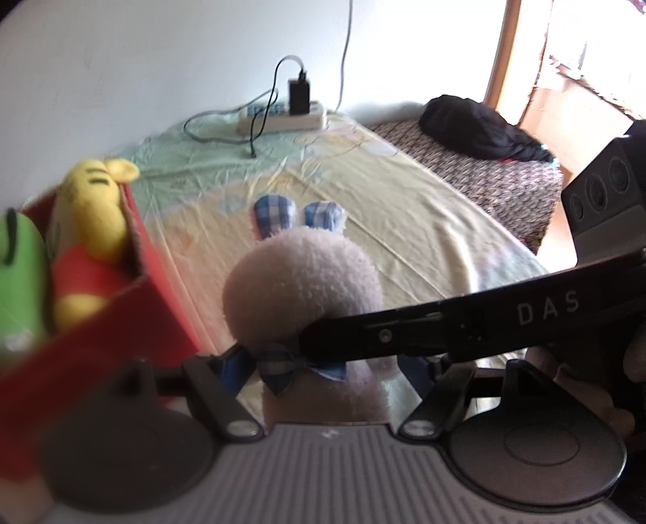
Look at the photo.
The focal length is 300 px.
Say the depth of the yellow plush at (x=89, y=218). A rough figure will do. 6 in
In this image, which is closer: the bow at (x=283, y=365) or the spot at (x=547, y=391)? the spot at (x=547, y=391)
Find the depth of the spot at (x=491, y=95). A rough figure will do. 42 in
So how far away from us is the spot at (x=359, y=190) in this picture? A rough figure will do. 16 in
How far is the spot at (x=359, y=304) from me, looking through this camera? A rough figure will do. 5 in
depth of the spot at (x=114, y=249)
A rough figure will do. 6 in
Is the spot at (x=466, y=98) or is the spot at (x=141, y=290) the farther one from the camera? the spot at (x=466, y=98)
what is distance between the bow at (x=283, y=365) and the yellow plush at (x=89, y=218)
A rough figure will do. 6 in
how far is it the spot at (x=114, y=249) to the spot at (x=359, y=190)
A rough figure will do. 13 in
